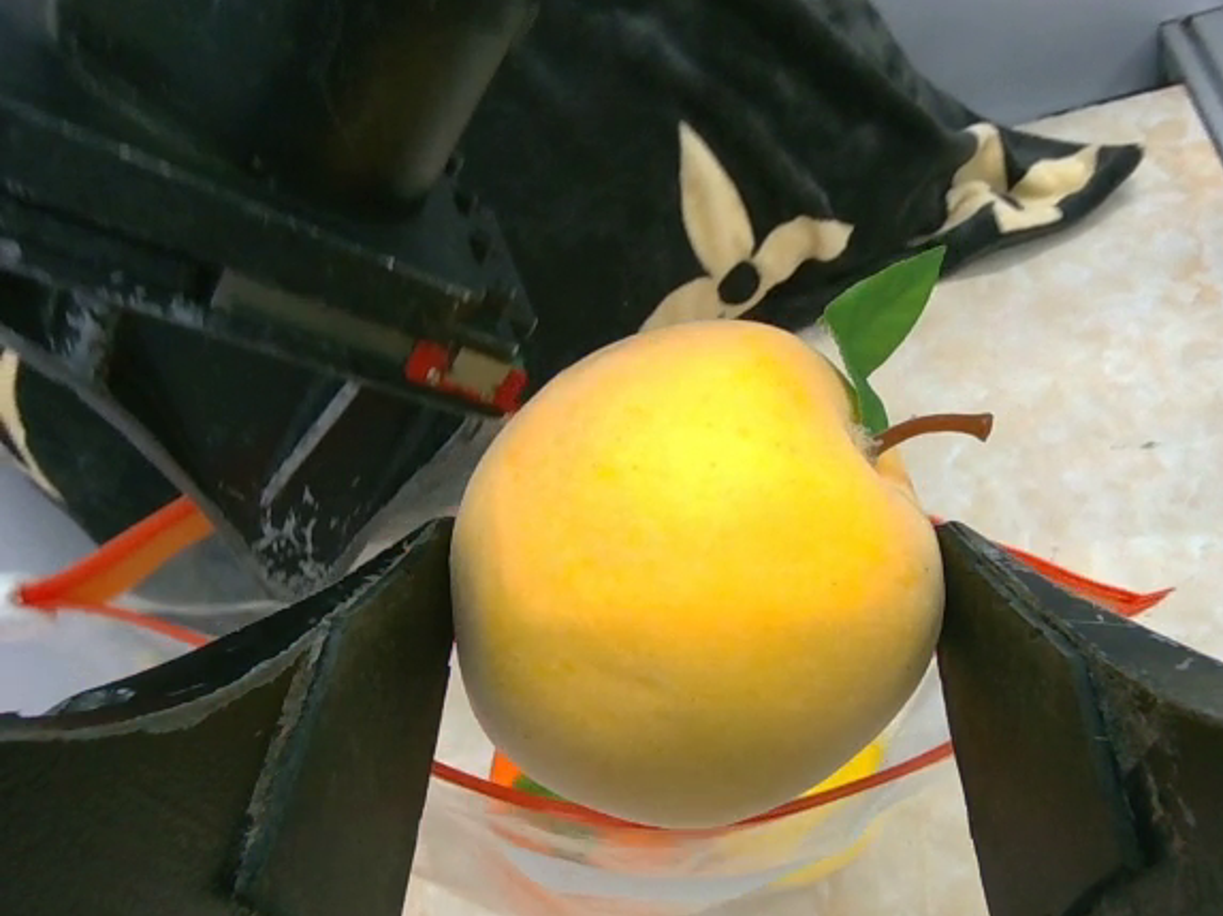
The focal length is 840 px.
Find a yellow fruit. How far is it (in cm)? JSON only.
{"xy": [699, 586], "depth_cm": 10.3}
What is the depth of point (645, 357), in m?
0.12
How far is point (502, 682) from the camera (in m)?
0.11
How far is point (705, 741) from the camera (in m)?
0.10
